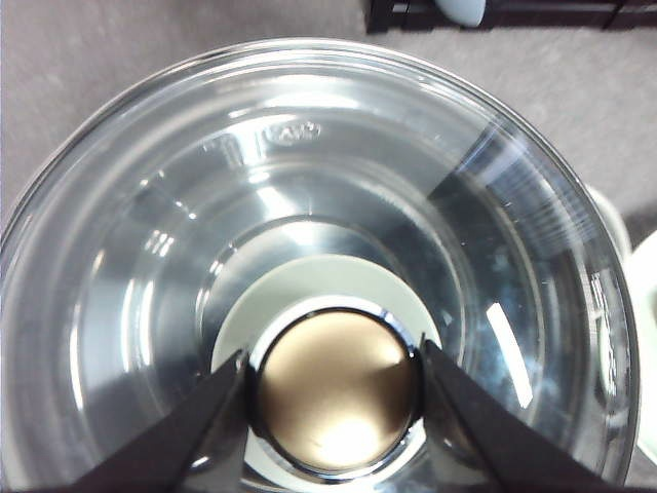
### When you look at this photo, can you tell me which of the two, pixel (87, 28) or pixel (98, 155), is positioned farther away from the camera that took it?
It's pixel (87, 28).

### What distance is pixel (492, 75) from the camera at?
Its depth is about 36.0 cm.

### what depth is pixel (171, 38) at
Estimated at 33.8 cm.

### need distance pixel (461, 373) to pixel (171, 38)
Looks like 32.8 cm.

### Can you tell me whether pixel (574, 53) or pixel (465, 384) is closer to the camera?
Looks like pixel (465, 384).

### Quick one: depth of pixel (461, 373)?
It's about 10.7 cm away.

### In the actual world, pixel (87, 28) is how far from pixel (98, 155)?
Best guess: 21.1 cm.

